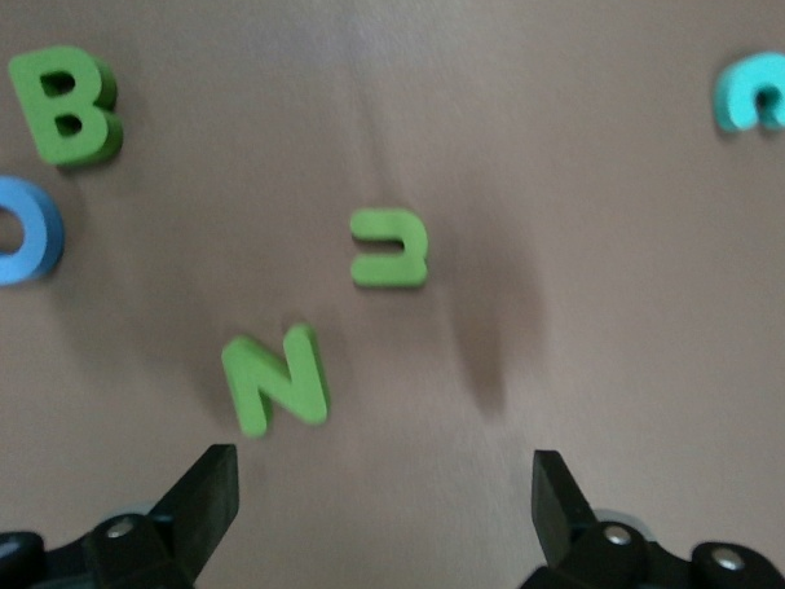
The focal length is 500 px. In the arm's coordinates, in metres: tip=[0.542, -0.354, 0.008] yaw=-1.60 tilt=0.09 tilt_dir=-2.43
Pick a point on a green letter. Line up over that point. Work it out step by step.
Green letter: pixel (67, 91)
Going straight down, the gripper lands at: (386, 455)
Gap right in the image: about -0.094 m
Gap up in the image: about 0.123 m
Image right, in the arm's axes = (cos(yaw), sin(yaw)) = (cos(-1.60), sin(-1.60)) = (-0.029, -1.000)
Image up, in the arm's axes = (-sin(yaw), cos(yaw)) = (1.000, -0.029)
Move = gap right * image right + gap up * image up = -0.094 * (-0.029, -1.000) + 0.123 * (1.000, -0.029) = (0.126, 0.090) m
Goal = tip + move = (0.542, -0.354) + (0.126, 0.090) = (0.668, -0.264) m
Length of the move = sqrt(0.126^2 + 0.090^2) = 0.155 m
Already lined up (within 0.02 m)? 0.155 >= 0.02, so no
